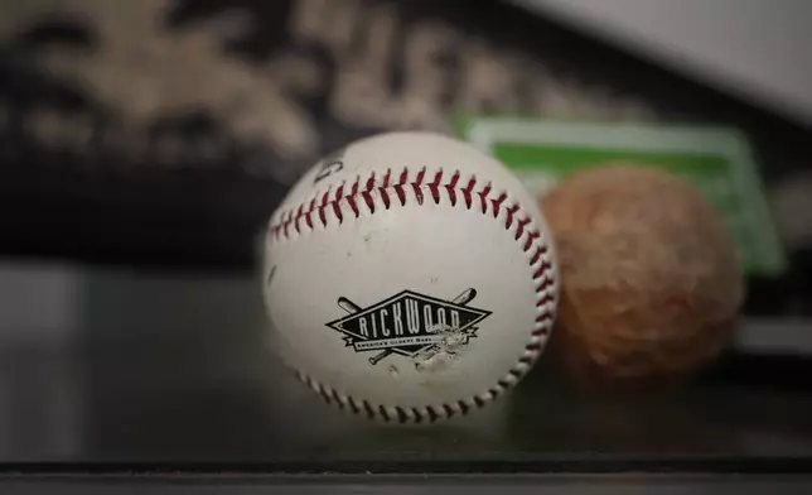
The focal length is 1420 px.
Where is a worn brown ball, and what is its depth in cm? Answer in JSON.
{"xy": [638, 278], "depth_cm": 39.5}
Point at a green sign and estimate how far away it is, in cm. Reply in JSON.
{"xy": [643, 148], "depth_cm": 51.3}
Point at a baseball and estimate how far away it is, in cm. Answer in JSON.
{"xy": [409, 278], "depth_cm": 35.0}
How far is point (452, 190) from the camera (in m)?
0.36
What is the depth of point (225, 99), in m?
0.54
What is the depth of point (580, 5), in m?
0.54
